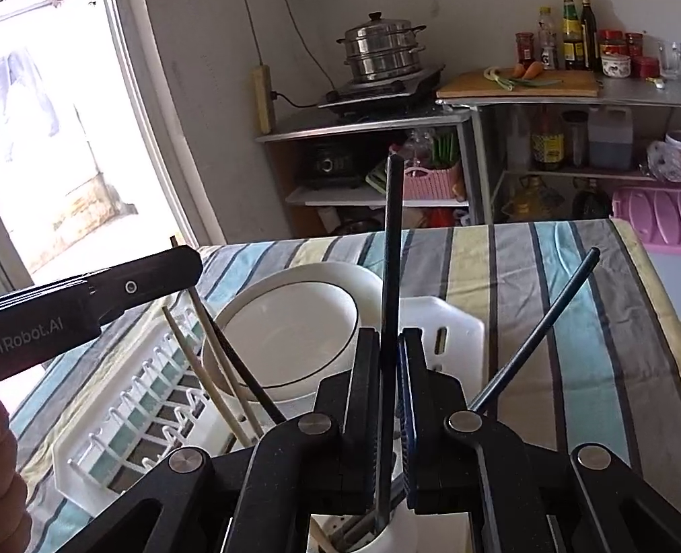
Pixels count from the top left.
Please tell me the depth of the spot at pixel (367, 90) as seen from the camera. Answer in a sentence.

I'd estimate 45.5 inches.

Find the distance between the small white cylindrical utensil cup at (380, 547) and the camera. Answer in a sentence.

I'd estimate 6.8 inches.

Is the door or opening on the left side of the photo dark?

No, bright daylight is coming through it.

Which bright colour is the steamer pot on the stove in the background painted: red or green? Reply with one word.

Neither

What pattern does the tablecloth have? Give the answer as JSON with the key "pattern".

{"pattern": "stripes"}

